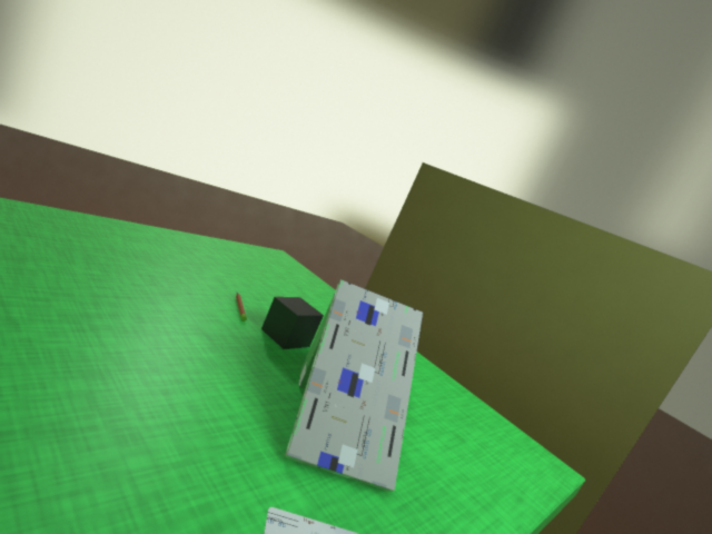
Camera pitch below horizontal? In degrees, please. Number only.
12
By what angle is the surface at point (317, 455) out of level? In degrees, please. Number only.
42
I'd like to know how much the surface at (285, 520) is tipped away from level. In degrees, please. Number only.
0
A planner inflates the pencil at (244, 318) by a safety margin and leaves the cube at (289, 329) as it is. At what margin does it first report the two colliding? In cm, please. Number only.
2.2
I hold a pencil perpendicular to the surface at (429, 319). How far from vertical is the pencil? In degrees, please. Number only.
90
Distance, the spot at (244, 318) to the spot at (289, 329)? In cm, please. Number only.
7.1
